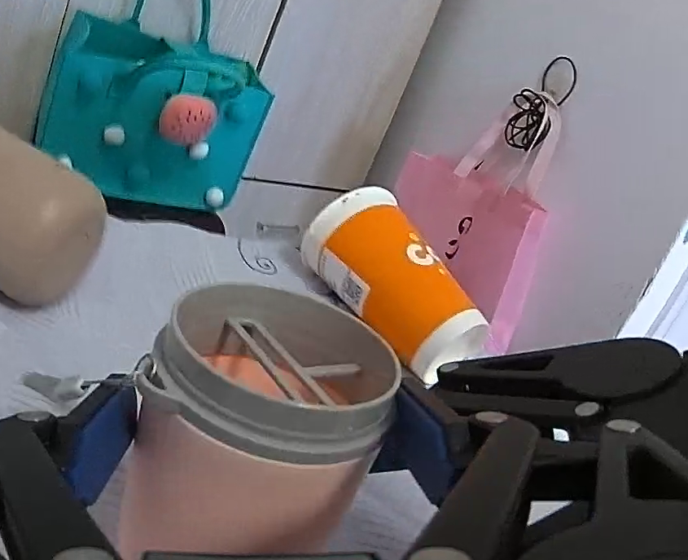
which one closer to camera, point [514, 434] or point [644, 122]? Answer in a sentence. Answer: Point [514, 434] is the nearer one.
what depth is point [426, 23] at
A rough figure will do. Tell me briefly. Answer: Approximately 114 cm.
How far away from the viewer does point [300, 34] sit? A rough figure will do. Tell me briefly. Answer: 101 cm from the camera.
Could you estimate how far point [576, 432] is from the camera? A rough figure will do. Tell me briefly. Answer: Depth: 16 cm.
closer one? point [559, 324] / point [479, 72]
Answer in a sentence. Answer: The closer one is point [559, 324].
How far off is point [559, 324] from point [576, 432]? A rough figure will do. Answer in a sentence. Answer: The distance is about 81 cm.
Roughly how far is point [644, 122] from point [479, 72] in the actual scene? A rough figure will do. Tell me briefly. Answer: roughly 38 cm
